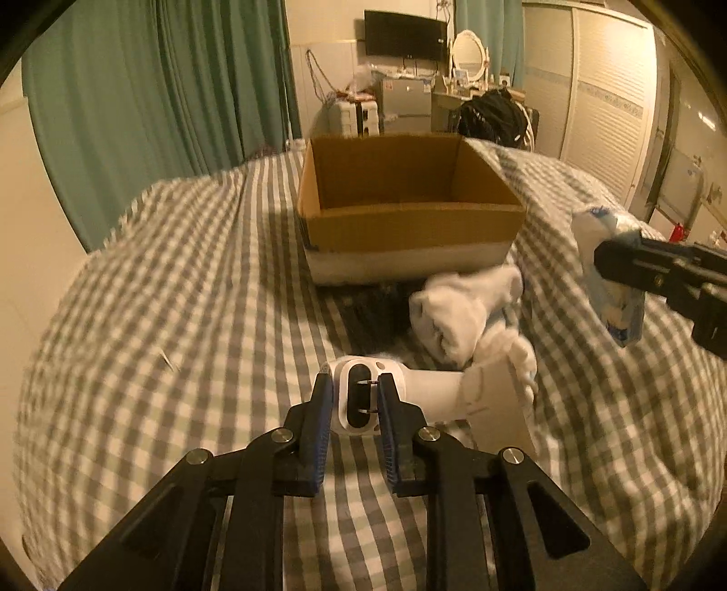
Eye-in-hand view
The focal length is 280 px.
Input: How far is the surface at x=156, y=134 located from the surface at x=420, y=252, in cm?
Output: Estimated: 177.7 centimetres.
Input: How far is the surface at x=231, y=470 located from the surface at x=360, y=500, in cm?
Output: Estimated: 12.1 centimetres.
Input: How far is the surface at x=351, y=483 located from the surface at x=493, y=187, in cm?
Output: Estimated: 33.1 centimetres.
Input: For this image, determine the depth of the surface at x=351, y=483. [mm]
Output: Around 159 millimetres.
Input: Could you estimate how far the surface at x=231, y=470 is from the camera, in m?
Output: Approximately 0.065 metres.
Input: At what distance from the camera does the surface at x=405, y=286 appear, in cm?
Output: It's 27.8 centimetres away.
